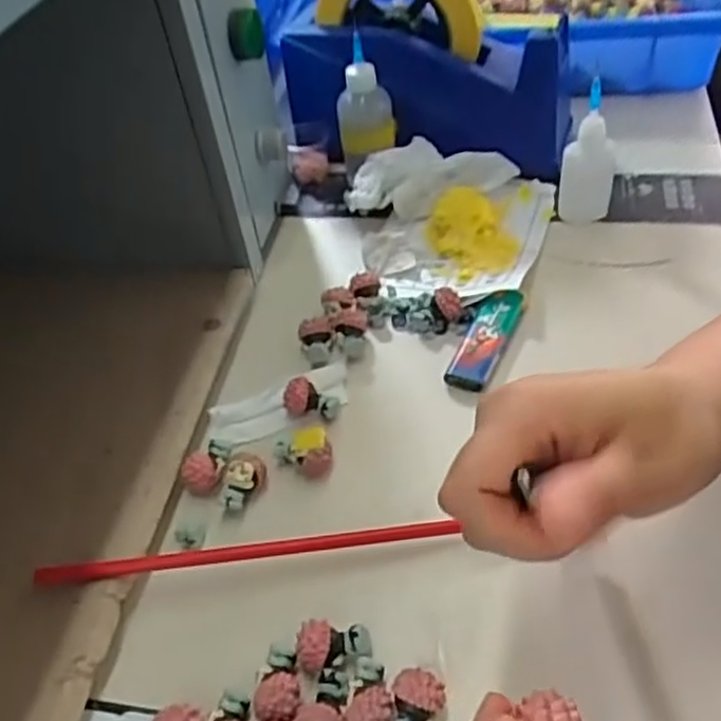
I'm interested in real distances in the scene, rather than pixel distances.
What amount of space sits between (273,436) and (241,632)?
0.338 ft

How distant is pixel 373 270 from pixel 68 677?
0.29 metres

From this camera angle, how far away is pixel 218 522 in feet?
1.19

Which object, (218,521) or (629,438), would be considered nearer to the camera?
(629,438)

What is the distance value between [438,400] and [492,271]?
0.329 feet

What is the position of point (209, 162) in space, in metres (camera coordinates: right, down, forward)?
(-0.093, -0.122, 0.456)

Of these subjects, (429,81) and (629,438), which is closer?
(629,438)

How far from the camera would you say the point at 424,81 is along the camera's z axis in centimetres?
52.9

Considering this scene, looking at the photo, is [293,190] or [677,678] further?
[293,190]

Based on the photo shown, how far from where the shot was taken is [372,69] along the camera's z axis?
49.8cm

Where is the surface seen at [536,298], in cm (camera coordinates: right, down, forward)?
(10.4, -3.7, 43.9)

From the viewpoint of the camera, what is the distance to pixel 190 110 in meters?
0.41

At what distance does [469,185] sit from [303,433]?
0.787 feet

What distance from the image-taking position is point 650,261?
482mm

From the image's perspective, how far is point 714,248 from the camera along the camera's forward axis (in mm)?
485

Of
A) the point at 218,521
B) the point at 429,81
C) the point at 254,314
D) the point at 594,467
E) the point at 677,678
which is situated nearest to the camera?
the point at 594,467

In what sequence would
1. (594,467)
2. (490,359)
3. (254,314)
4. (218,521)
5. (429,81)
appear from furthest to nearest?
(429,81) > (254,314) > (490,359) > (218,521) > (594,467)

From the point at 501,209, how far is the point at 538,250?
0.05 m

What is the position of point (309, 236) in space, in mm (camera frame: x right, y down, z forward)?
(-37, -89, 531)

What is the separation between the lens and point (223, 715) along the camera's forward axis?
283 millimetres

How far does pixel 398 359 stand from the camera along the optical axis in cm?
42.9

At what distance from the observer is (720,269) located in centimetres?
47.7

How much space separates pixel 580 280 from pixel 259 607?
0.902 feet
